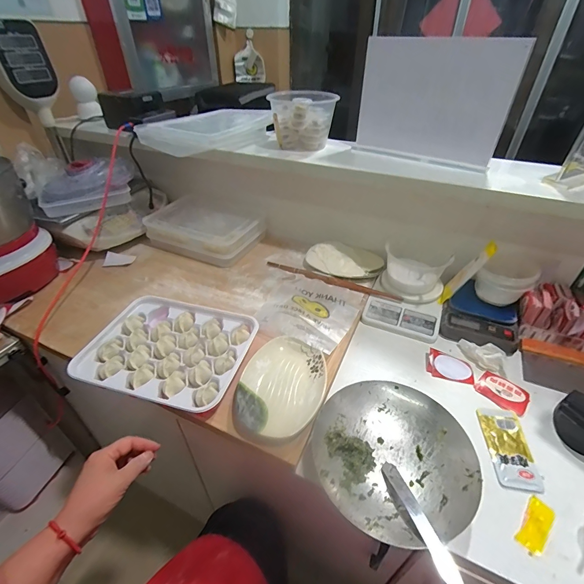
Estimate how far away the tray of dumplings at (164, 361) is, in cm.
60.7
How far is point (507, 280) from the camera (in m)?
0.66
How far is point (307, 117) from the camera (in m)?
0.73
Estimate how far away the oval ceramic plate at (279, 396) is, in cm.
54.3
